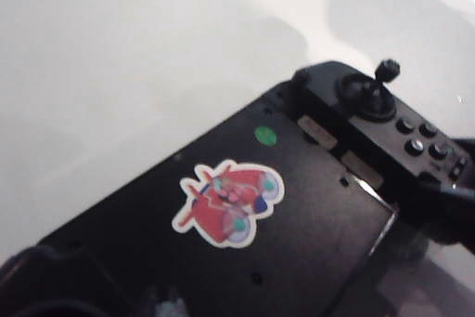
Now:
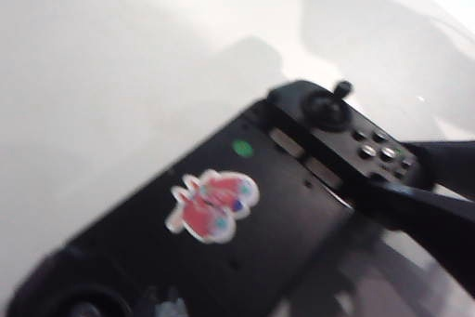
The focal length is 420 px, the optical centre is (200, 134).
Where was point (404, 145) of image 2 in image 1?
[455, 141]
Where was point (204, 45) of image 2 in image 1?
[219, 22]
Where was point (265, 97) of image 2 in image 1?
[291, 78]
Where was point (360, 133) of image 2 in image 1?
[405, 125]
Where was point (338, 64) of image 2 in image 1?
[368, 53]
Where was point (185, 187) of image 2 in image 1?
[196, 178]
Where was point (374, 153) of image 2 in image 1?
[423, 149]
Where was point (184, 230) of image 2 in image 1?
[193, 230]
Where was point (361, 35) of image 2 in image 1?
[392, 25]
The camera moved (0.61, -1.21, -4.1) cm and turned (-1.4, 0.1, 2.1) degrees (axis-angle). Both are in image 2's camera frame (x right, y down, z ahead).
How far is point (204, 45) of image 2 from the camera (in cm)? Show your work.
In image 1: (219, 22)
Lens distortion: small
Without the rotation = (219, 22) rotated by (1.4, -0.1, -2.1) degrees = (214, 10)
Disparity in y = 10 - 45 = -35 px
Pixels from centre = 10 - 134 = -124 px
Depth = (focal length · move down - pixels from centre · move ahead) / disparity = (420 · (-1.21) - (-124) · (-4.1)) / (-35) = (-508.2 - 508.4) / (-35) = -1016.6 / (-35) = 29.0 cm
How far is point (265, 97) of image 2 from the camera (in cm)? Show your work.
In image 1: (291, 78)
Lens distortion: small
Without the rotation = (291, 78) rotated by (1.4, -0.1, -2.1) degrees = (288, 64)
Disparity in y = 64 - 97 = -33 px
Pixels from centre = 64 - 134 = -70 px
Depth = (focal length · move down - pixels from centre · move ahead) / disparity = (420 · (-1.21) - (-70) · (-4.1)) / (-33) = (-508.2 - 287) / (-33) = -795.2 / (-33) = 24.1 cm
